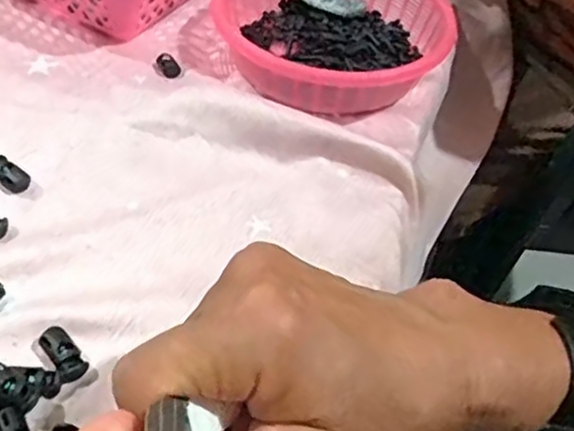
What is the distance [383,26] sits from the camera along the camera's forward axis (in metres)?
0.53

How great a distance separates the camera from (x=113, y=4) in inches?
18.31

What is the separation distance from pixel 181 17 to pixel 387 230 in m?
0.25

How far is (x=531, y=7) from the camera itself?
619mm

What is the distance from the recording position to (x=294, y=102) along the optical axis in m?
0.46

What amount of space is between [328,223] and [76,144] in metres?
0.17

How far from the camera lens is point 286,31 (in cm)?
51.6

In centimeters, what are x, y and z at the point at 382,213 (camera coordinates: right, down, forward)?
(5.7, -0.2, 41.4)

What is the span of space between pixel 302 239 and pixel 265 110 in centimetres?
9.2

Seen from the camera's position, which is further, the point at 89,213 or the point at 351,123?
the point at 351,123

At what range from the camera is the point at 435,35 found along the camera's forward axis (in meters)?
0.48

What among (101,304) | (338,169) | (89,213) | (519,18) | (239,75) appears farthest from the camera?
(519,18)

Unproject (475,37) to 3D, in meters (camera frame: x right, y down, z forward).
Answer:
(0.160, -0.153, 0.580)

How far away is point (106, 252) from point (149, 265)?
26 millimetres

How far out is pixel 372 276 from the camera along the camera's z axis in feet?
1.26

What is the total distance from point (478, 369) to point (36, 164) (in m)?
0.28

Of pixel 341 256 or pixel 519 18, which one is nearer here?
pixel 341 256

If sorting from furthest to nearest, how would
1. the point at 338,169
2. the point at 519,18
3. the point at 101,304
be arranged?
the point at 519,18 > the point at 338,169 > the point at 101,304

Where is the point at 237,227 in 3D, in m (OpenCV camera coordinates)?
(-0.029, 0.006, 0.397)

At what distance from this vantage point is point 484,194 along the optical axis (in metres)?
0.61

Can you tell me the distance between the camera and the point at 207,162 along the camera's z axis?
0.42m

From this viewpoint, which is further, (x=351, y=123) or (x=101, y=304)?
(x=351, y=123)

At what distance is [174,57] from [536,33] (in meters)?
0.34
